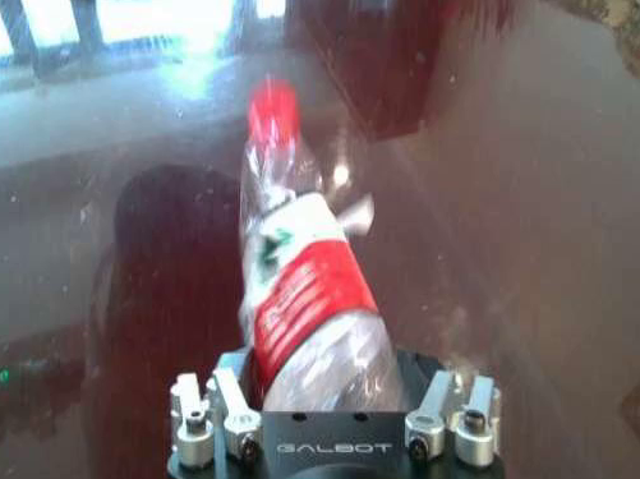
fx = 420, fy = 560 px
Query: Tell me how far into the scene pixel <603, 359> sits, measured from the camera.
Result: Approximately 26 centimeters.
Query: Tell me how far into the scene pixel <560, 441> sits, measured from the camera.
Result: Approximately 23 centimeters.
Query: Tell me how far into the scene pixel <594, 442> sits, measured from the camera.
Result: Approximately 23 centimeters.
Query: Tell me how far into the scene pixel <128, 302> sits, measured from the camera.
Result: Approximately 24 centimeters.
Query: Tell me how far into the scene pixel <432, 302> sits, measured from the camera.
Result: Approximately 27 centimeters.
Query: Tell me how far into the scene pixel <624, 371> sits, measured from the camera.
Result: Approximately 26 centimeters.
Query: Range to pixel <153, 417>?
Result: Estimated at 21 centimeters.
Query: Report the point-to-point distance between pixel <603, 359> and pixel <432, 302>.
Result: They're about 10 centimeters apart.
